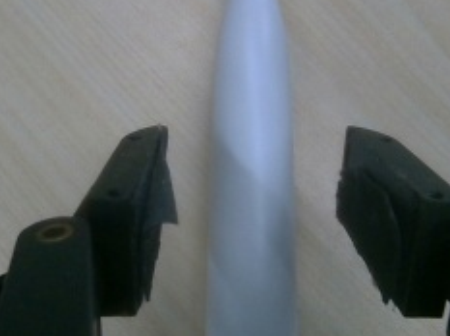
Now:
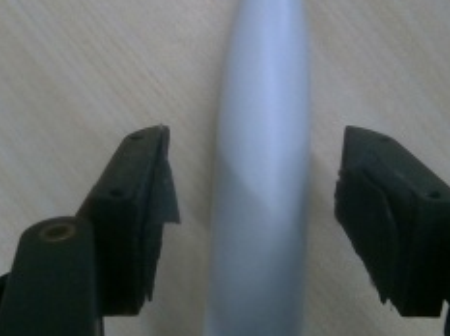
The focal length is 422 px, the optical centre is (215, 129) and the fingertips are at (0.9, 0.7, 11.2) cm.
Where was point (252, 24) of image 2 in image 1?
[236, 23]
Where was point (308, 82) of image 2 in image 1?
[288, 75]
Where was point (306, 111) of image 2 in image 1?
[287, 102]
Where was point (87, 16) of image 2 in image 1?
[97, 25]
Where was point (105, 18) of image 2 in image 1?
[112, 26]
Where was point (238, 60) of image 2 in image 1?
[227, 55]
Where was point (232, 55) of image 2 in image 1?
[223, 53]
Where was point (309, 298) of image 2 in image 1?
[302, 299]
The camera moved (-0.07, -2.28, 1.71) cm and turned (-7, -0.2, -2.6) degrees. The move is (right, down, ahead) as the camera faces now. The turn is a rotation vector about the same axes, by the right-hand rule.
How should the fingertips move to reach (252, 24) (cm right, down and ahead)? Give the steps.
In image 1: (236, 23)
Lens distortion: small
Without the rotation = (236, 23) rotated by (7, 0.2, 2.6) degrees = (245, -33)
Disparity in y = -33 - 24 = -57 px
Pixels from centre = -33 - 129 = -162 px
Depth = (focal length * move down - pixels from centre * move ahead) / disparity = (422 * (-2.28) - (-162) * 1.71) / (-57) = (-962.16 - (-277.02)) / (-57) = -685.14 / (-57) = 12.0 cm
Right of the camera = (x - centre x) * depth / focal length = (252 - 215) * 12.0 / 422 = 1.1 cm
Down from the camera = (y - centre y) * depth / focal length = (24 - 129) * 12.0 / 422 = -3.0 cm
Offset = (right, down, depth) - fingertips = (1.1, -3.0, 12.0) - (0.9, 0.7, 11.2) = (0.2, -3.7, 0.8) cm
Would the fingertips close on that exact spot? no
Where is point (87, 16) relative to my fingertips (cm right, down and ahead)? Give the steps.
In image 1: (97, 25)
Lens distortion: small
Without the rotation = (97, 25) rotated by (7, 0.2, 2.6) degrees = (100, -37)
Disparity in y = -37 - 16 = -53 px
Pixels from centre = -37 - 129 = -166 px
Depth = (focal length * move down - pixels from centre * move ahead) / disparity = (422 * (-2.28) - (-166) * 1.71) / (-53) = (-962.16 - (-283.86)) / (-53) = -678.3 / (-53) = 12.8 cm
Right of the camera = (x - centre x) * depth / focal length = (87 - 215) * 12.8 / 422 = -3.9 cm
Down from the camera = (y - centre y) * depth / focal length = (16 - 129) * 12.8 / 422 = -3.4 cm
Offset = (right, down, depth) - fingertips = (-3.9, -3.4, 12.8) - (0.9, 0.7, 11.2) = (-4.8, -4.1, 1.6) cm
Would the fingertips close on that exact spot? no
